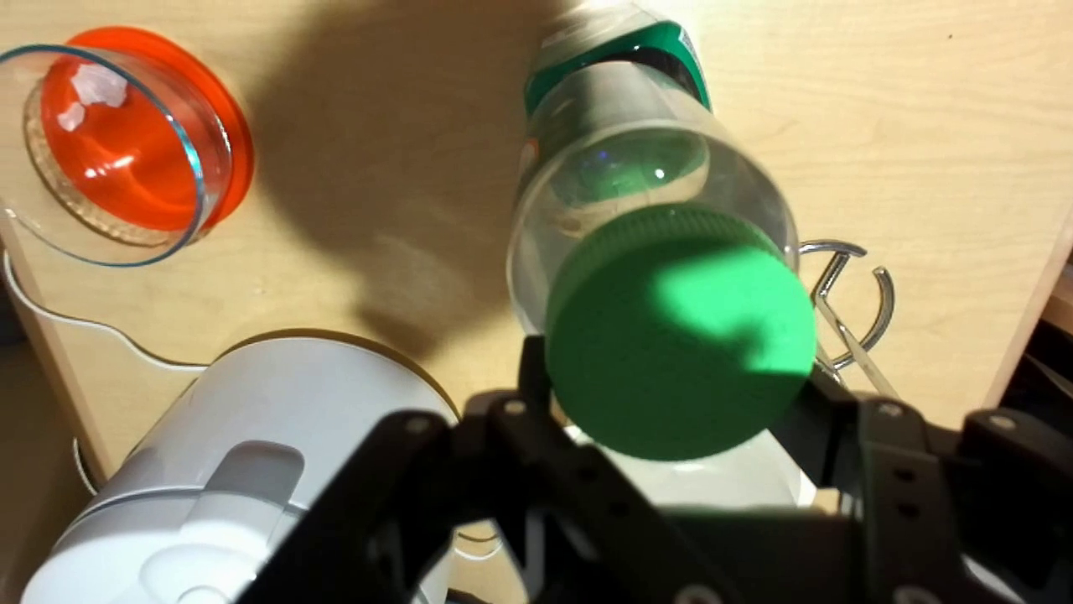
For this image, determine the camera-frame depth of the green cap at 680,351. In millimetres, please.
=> Roughly 130 millimetres.
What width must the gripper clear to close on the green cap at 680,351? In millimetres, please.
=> Just about 56 millimetres.
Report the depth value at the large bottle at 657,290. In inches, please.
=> Estimated at 4.9 inches.
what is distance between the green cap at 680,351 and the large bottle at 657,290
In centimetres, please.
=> approx 1.5 centimetres
